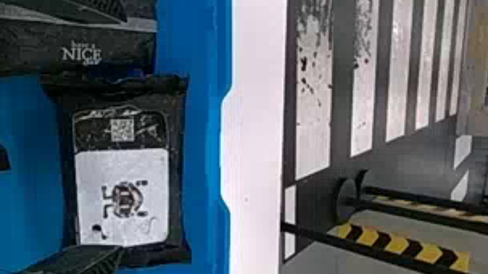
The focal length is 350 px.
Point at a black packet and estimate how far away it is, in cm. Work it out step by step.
Location: (123, 116)
Endpoints: (62, 171), (180, 167)
Size in the image = √((180 − 62)² + (171 − 167)²) = 118 px
Physical size ≈ 7.5 cm
Depth = focal length × physical size / size in the image = 350 × 7.5 / 118 = 22.2 cm
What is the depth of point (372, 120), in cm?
277.2
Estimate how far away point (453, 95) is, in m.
5.192
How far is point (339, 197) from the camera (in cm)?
237.4
